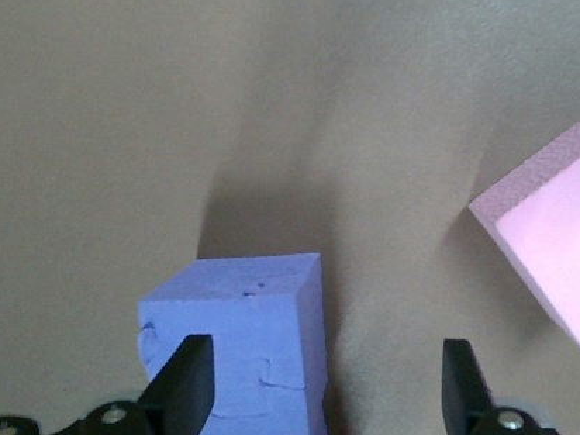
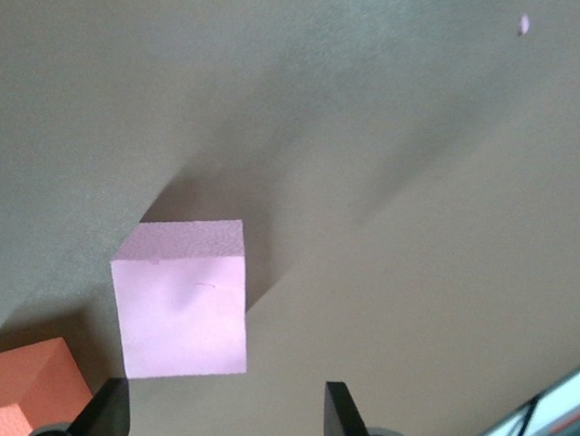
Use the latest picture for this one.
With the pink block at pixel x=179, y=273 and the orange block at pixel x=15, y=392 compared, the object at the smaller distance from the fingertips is the pink block.
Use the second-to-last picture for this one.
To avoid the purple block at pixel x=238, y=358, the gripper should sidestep right.
